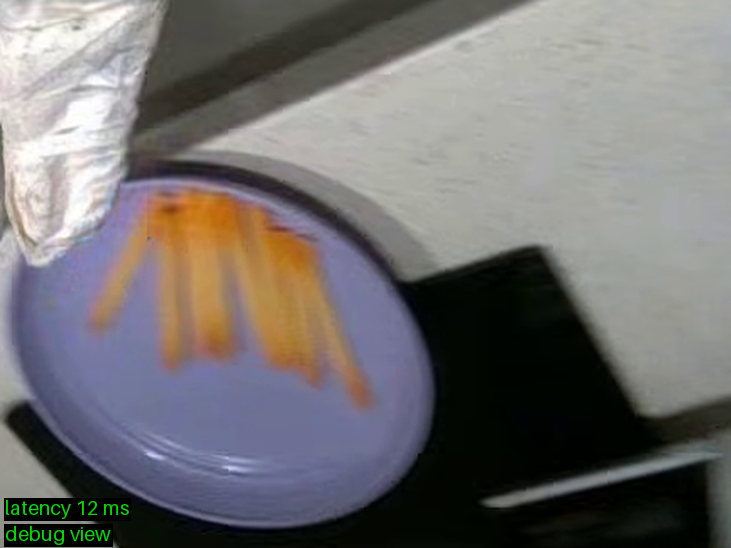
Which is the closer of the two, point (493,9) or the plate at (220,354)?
point (493,9)
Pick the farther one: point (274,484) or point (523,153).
point (274,484)
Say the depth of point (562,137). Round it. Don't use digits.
forty-six centimetres
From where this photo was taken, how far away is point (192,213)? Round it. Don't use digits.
forty-nine centimetres
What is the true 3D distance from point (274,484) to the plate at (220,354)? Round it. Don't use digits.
seven centimetres
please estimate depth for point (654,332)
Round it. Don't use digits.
fifty-two centimetres
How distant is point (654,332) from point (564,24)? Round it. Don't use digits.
sixteen centimetres
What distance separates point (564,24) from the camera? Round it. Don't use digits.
forty-two centimetres
